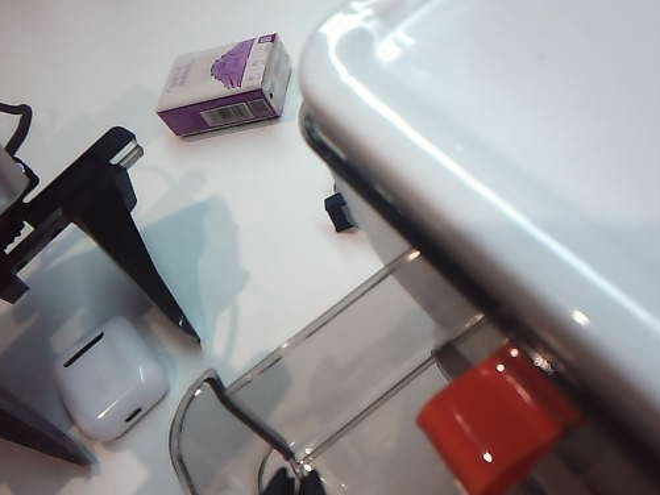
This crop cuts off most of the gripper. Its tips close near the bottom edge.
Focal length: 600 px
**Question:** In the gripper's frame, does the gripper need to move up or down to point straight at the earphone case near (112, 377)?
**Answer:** Down.

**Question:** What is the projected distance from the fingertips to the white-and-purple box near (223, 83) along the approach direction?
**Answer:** 30.0 centimetres.

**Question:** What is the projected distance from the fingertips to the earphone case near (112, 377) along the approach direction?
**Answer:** 13.4 centimetres.

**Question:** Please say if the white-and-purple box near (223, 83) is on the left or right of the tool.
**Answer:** Left.

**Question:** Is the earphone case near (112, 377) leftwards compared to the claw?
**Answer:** Yep.

